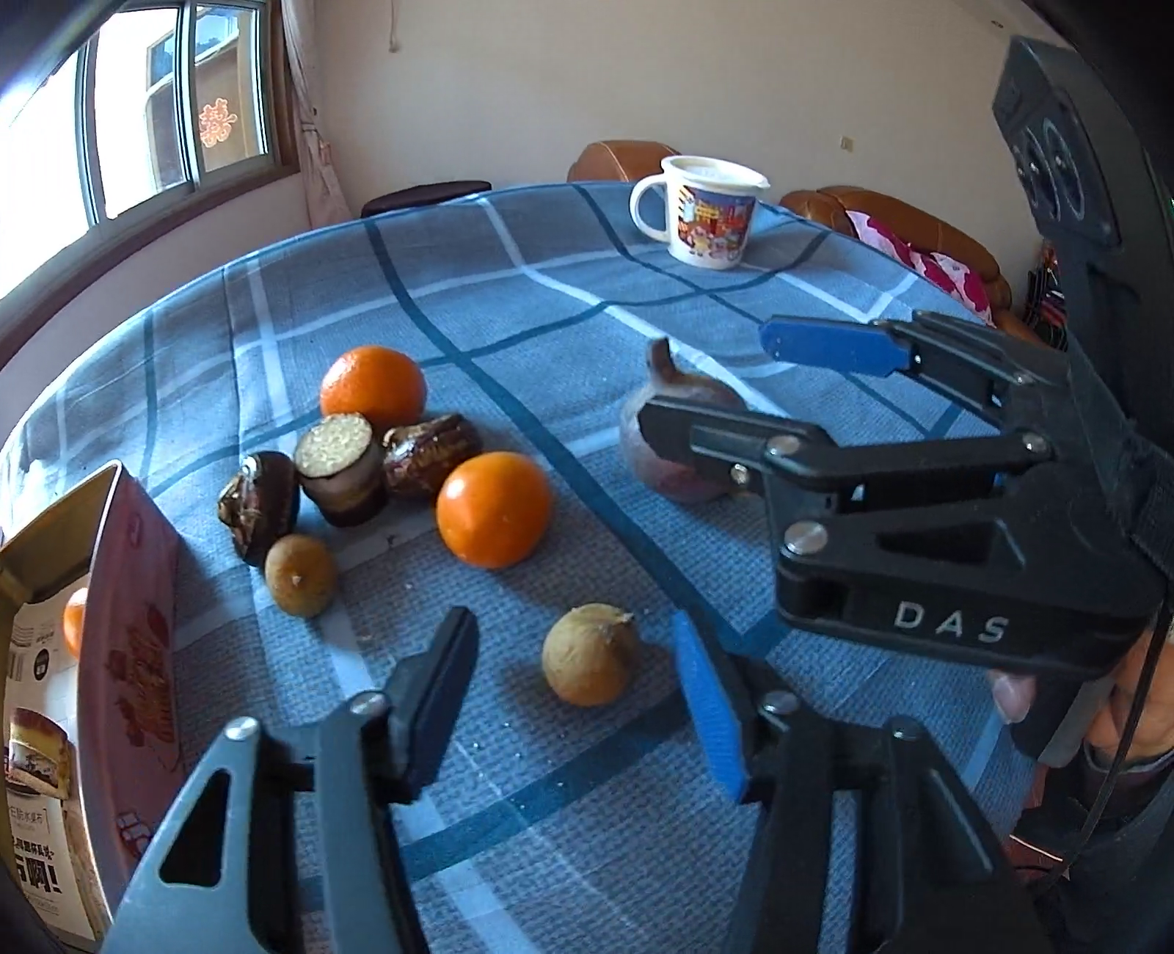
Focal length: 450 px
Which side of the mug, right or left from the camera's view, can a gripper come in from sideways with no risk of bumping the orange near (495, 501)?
Right.
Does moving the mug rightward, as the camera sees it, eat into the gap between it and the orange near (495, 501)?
No.
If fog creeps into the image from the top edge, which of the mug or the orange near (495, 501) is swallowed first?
The mug.
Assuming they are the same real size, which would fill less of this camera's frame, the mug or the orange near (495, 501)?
The mug.
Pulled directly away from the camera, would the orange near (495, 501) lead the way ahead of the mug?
No.
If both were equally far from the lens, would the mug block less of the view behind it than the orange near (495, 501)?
No.
